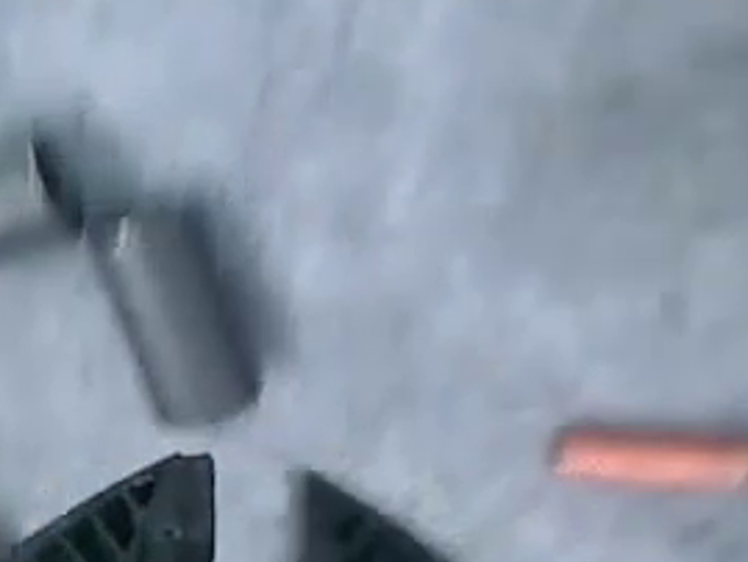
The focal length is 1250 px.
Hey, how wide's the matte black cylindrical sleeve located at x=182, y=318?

My estimate is 17 millimetres.

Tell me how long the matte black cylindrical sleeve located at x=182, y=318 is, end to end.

34 millimetres end to end.

